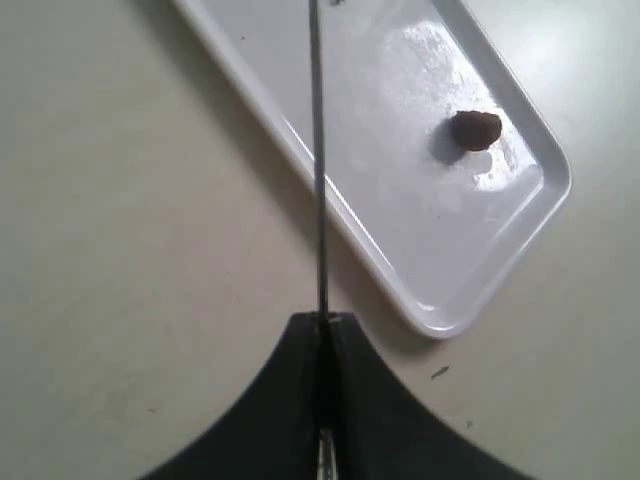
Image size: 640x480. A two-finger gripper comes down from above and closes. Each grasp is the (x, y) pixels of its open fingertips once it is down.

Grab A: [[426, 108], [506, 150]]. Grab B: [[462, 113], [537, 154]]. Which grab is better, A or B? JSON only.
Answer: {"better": "A", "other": "finger_hits_object"}

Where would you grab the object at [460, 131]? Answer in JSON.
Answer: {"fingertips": [[445, 98], [485, 170]]}

